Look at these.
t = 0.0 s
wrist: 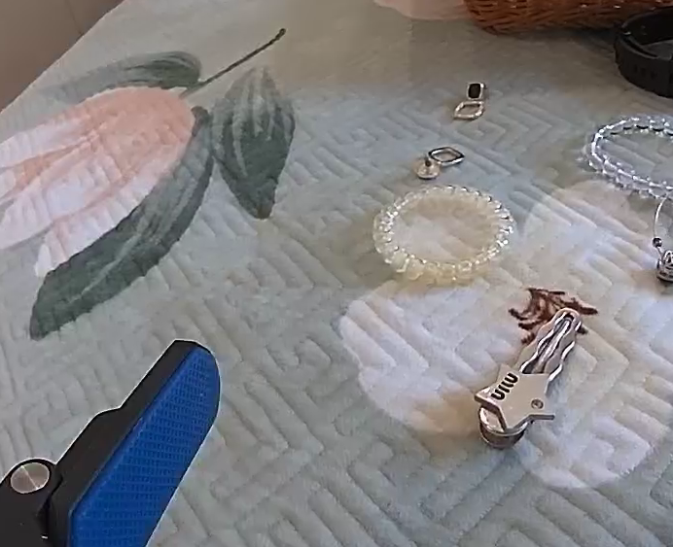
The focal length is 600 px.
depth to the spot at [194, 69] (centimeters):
38.0
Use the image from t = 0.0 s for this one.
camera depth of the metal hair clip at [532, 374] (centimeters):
17.8
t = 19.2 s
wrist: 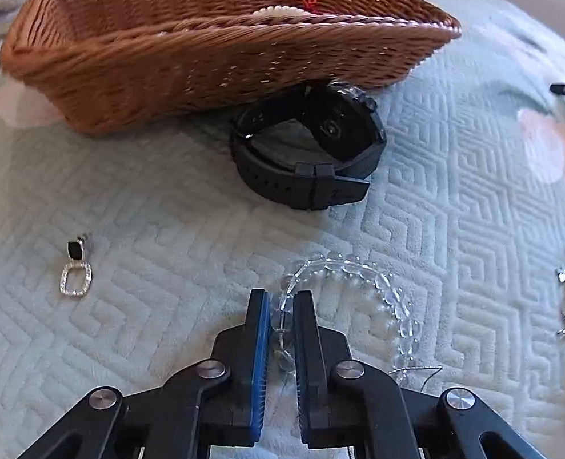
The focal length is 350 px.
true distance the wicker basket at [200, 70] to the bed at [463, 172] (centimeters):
16.6
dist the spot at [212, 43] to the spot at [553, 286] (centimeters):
21.4
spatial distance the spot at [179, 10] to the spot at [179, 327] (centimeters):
25.7
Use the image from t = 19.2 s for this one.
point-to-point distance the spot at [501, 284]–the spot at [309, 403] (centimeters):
13.1
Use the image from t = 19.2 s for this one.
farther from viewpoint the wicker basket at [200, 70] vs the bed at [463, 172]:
bed
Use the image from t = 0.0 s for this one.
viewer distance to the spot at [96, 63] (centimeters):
43.1
